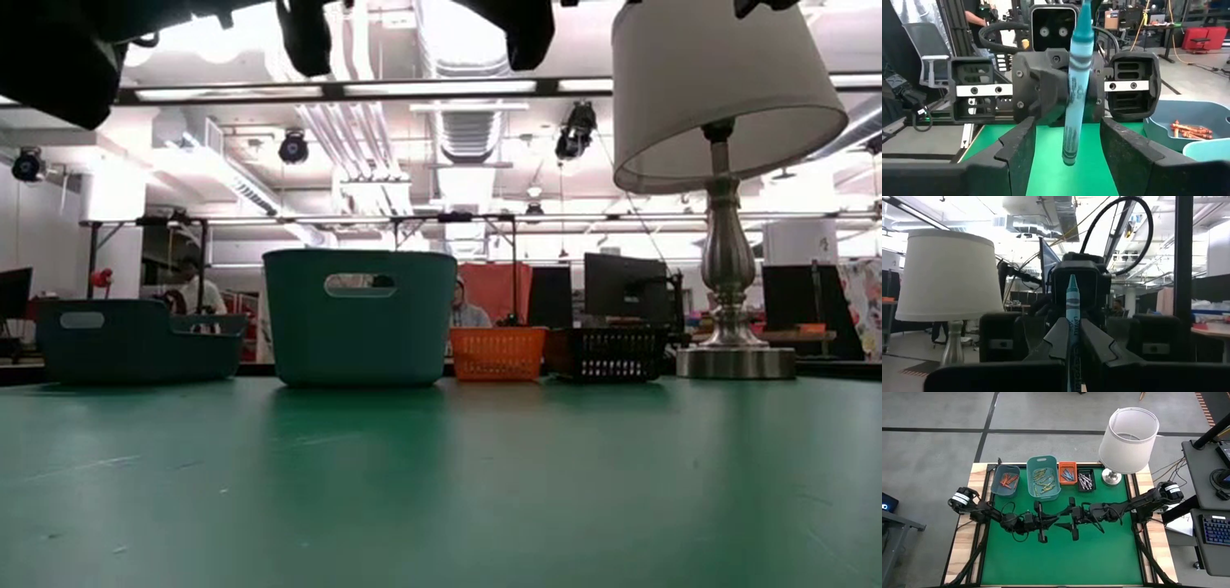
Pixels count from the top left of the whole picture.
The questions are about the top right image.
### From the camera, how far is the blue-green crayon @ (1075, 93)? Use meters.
around 0.082 meters

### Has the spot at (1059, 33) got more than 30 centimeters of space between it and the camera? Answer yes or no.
no

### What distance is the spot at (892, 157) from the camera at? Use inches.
around 18.8 inches

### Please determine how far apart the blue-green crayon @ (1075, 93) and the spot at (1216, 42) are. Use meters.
around 5.618 meters

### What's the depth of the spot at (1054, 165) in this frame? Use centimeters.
around 41.5 centimeters

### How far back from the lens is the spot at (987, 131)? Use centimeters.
around 55.6 centimeters

